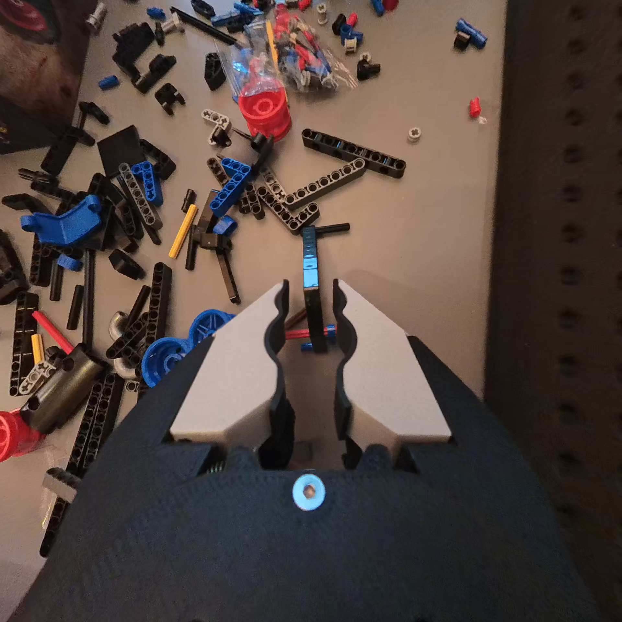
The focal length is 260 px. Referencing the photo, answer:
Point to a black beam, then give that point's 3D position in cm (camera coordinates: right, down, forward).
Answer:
[311, 286], at (0.0, -1.3, 13.3)

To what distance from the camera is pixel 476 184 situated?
0.521 feet

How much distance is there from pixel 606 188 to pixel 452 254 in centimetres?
7.3

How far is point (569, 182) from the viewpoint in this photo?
0.13 metres

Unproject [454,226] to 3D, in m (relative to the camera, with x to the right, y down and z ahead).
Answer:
(0.086, -0.051, 0.157)

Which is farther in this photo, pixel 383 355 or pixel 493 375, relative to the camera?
pixel 493 375

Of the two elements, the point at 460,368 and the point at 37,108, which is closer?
the point at 460,368

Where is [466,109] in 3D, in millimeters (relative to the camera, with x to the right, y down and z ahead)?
(99, -128, 166)

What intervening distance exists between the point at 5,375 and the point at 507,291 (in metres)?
0.33

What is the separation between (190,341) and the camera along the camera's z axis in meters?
0.15

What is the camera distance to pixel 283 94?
0.16 m

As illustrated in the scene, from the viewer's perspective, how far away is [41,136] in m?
0.20

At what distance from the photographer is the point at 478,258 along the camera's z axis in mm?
153

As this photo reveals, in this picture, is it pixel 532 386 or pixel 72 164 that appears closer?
pixel 532 386

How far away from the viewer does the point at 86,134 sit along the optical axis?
7.72 inches

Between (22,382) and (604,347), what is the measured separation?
0.34m

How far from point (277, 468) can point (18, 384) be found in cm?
18.1

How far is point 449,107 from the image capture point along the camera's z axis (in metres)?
0.17
